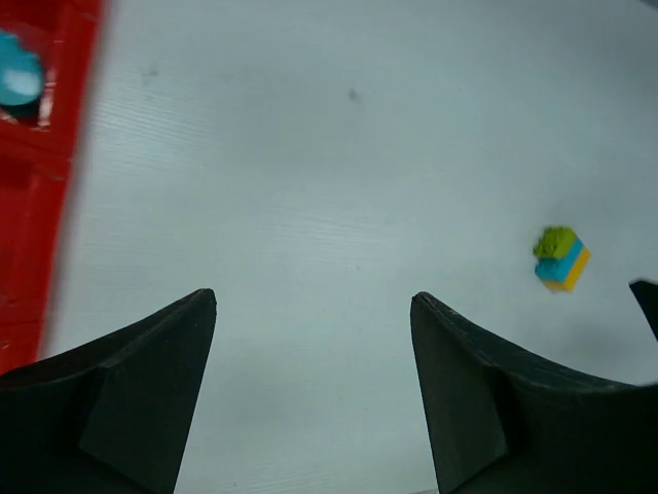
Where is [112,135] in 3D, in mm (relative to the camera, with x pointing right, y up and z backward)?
(-176, 98, -330)

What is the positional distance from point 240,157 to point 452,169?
249mm

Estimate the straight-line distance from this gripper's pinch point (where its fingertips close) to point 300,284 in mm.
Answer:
254

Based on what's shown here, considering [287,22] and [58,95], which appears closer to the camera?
[58,95]

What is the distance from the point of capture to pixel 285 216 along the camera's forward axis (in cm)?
39.3

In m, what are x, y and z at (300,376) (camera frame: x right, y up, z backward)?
(-0.025, -0.124, -0.406)

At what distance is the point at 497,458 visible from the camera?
0.074 m

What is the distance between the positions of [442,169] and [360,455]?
13.15 inches

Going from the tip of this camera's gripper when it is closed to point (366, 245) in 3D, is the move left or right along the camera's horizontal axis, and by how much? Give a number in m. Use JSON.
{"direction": "right", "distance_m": 0.050}

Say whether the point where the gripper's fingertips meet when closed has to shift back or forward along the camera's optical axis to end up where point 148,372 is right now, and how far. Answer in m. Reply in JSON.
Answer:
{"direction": "back", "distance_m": 0.055}

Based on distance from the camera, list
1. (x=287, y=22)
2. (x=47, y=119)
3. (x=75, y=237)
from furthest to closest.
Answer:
1. (x=287, y=22)
2. (x=75, y=237)
3. (x=47, y=119)

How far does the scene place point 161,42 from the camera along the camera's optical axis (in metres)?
0.342

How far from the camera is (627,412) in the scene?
0.045 meters

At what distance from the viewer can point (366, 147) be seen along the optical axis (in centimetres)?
42.5

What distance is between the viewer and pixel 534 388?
0.062 meters

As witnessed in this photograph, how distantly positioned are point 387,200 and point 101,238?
0.913ft

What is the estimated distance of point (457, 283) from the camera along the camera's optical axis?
481 mm

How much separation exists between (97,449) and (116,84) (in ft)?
1.107

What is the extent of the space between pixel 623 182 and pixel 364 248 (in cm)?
45.2

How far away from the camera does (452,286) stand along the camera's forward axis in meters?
0.479

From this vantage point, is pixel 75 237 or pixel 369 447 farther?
pixel 369 447

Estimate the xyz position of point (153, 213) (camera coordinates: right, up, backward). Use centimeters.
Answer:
(-14.8, 3.4, -34.6)

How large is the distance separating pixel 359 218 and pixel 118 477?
362 millimetres

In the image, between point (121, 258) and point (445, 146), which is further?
point (445, 146)

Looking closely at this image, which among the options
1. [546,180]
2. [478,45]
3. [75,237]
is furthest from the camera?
[546,180]

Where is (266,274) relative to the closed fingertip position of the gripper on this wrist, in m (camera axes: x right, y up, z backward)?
(-0.051, -0.003, -0.238)

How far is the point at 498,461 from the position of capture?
7.3 centimetres
